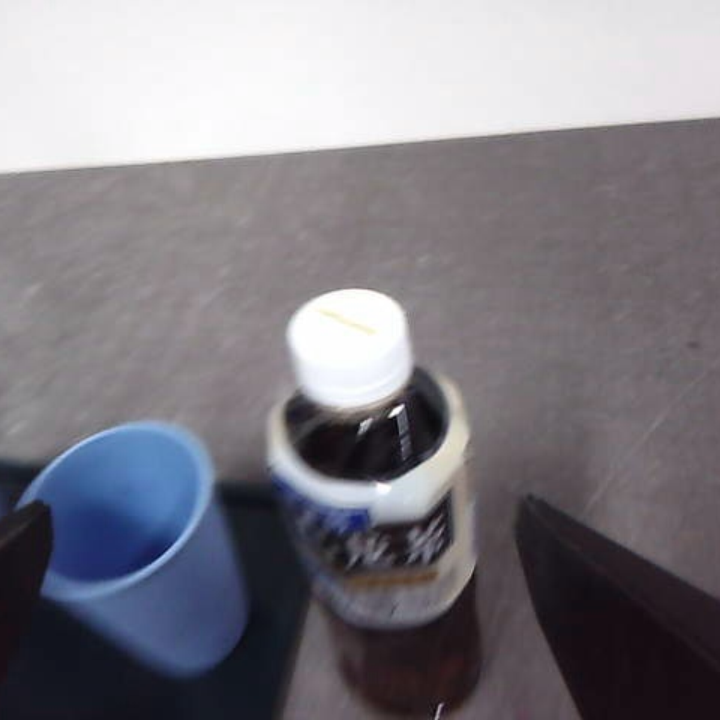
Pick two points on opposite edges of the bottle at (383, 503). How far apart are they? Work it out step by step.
Actual size ≈ 5.6 cm
Edge pixels: (284, 510), (472, 497)
Apparent size = √((472 − 284)² + (510 − 497)²) = 188 px
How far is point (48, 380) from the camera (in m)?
0.507
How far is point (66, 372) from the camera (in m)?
0.509
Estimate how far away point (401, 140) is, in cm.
66.7
